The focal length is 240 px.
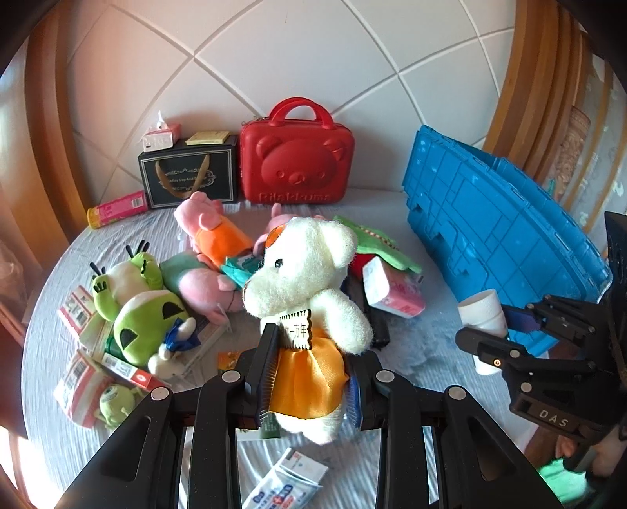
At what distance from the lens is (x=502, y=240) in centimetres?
32.3

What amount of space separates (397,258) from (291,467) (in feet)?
1.25

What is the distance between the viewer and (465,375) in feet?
1.24

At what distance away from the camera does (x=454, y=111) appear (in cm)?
63.1

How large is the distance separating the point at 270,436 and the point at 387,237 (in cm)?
41.1

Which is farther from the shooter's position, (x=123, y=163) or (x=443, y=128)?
(x=443, y=128)

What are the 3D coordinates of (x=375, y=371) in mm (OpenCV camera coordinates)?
(25, 39, 83)

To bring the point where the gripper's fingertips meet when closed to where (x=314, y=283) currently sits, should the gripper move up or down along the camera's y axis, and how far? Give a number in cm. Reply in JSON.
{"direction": "up", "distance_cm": 2.8}

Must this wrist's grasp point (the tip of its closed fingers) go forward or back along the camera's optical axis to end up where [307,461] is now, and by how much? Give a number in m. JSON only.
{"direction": "forward", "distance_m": 0.116}

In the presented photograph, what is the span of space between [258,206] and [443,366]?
0.61 metres

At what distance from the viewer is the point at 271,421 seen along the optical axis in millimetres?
288

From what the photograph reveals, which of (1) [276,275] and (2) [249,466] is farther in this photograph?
(2) [249,466]

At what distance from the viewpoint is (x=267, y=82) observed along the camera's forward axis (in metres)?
0.52

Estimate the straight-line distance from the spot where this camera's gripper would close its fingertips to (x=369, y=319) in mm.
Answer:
327

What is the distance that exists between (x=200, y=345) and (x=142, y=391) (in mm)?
131

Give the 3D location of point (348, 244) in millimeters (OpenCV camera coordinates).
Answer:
(16, -10, 99)

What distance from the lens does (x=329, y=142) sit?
21.41 inches

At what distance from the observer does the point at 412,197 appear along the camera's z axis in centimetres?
59.9

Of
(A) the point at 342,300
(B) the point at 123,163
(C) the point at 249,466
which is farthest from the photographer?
(B) the point at 123,163

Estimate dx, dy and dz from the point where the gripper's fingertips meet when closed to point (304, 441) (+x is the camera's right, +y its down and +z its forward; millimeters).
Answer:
(-7, 220, 159)

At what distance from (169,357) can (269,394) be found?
27.9cm

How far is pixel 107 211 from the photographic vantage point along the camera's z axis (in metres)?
0.51

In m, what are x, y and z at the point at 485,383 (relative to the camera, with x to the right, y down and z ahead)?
(0.368, 0.242, 0.363)

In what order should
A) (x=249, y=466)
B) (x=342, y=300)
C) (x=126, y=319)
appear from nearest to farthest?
(x=342, y=300)
(x=249, y=466)
(x=126, y=319)

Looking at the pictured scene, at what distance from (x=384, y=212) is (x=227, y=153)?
500 millimetres

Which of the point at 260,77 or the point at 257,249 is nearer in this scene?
the point at 257,249

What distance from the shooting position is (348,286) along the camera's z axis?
19.46 inches
